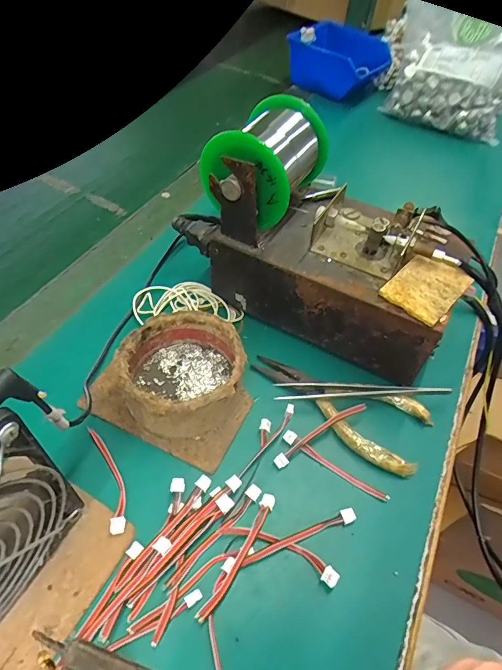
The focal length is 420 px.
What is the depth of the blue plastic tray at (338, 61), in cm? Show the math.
Edge pixels: (289, 61), (391, 61)
Physical size across the view ≈ 16.0 cm
Apparent size = 391 - 289 = 102 px
Depth = focal length * physical size / apparent size = 420 * 16.0 / 102 = 65.9 cm
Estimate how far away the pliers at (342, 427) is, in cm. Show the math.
Edge pixels: (260, 366), (431, 425)
Physical size across the view ≈ 13.3 cm
Apparent size = sqrt((431 - 260)^2 + (425 - 366)^2) = 181 px
Depth = focal length * physical size / apparent size = 420 * 13.3 / 181 = 30.9 cm
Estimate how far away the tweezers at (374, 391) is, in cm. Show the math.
Edge pixels: (281, 386), (450, 388)
Physical size across the view ≈ 12.3 cm
Apparent size = sqrt((450 - 281)^2 + (388 - 386)^2) = 169 px
Depth = focal length * physical size / apparent size = 420 * 12.3 / 169 = 30.6 cm
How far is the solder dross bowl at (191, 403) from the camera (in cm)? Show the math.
Edge pixels: (110, 365), (245, 365)
Physical size across the view ≈ 9.4 cm
Apparent size = 245 - 110 = 135 px
Depth = focal length * physical size / apparent size = 420 * 9.4 / 135 = 29.2 cm
